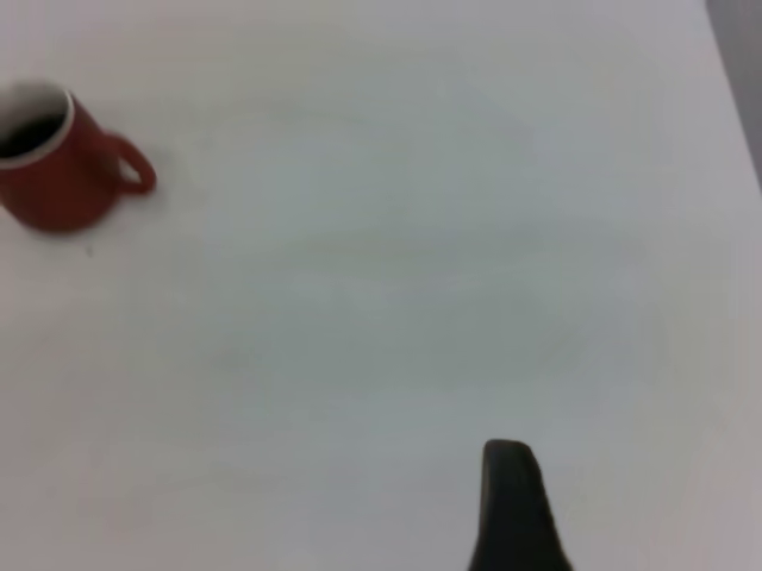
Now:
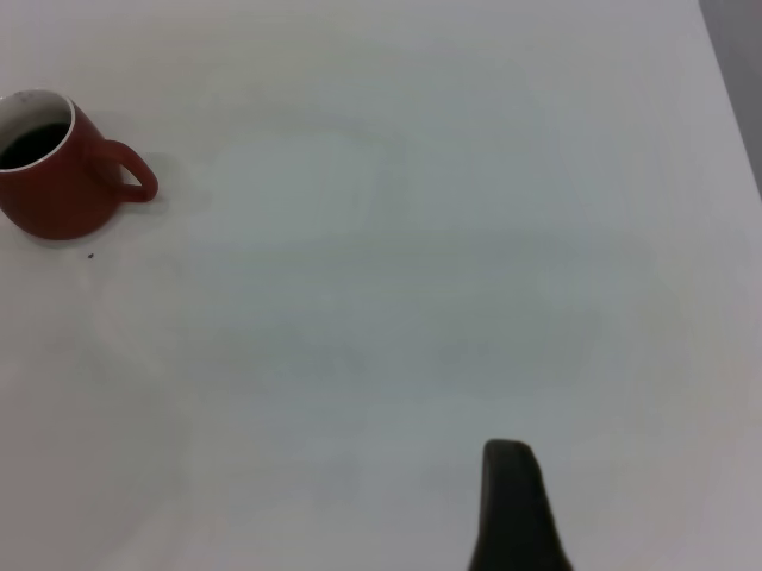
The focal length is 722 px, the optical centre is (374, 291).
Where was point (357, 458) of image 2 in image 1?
[356, 454]
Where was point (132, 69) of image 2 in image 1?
[130, 60]
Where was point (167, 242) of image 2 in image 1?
[165, 235]
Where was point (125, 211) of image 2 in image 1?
[123, 203]
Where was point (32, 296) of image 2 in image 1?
[30, 289]
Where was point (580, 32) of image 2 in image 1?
[582, 26]
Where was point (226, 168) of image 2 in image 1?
[225, 161]
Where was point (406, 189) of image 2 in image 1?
[406, 183]
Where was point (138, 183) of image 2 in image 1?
[136, 176]
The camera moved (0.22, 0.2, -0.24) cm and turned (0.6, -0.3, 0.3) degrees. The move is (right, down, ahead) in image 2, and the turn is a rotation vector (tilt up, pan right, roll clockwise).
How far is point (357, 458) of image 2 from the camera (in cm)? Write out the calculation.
In image 1: (356, 454)
Lens distortion: small
Without the rotation = (356, 454) rotated by (-0.6, 0.3, -0.3) degrees = (361, 462)
Parallax in x = 361 - 357 = 4 px, too small to triangulate
Depth ~ 48.0 cm
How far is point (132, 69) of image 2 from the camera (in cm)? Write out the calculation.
In image 1: (130, 60)
Lens distortion: small
Without the rotation = (130, 60) rotated by (-0.6, 0.3, -0.3) degrees = (134, 70)
Parallax in x = 134 - 132 = 2 px, too small to triangulate
Depth ~ 66.9 cm
